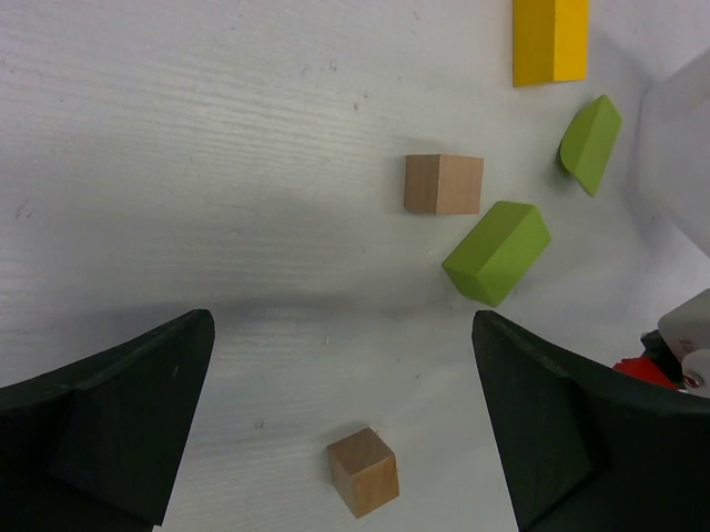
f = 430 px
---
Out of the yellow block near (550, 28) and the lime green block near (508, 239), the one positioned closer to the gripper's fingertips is the lime green block.
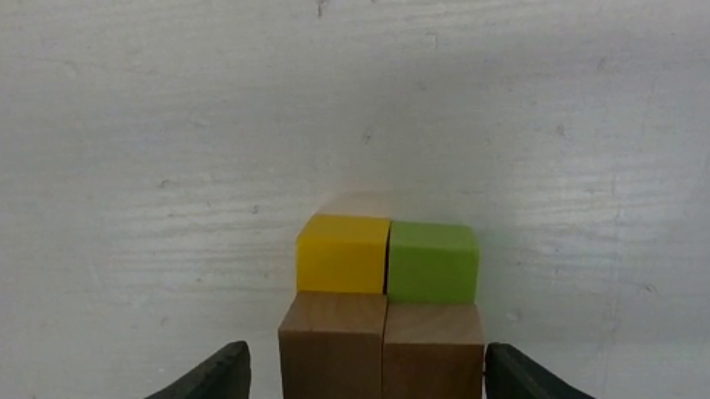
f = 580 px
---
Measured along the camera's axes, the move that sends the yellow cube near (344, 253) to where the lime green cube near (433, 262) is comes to 0.024 m right, 0.002 m down and 0.001 m back.
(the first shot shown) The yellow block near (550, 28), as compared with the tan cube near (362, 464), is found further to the right in the image.
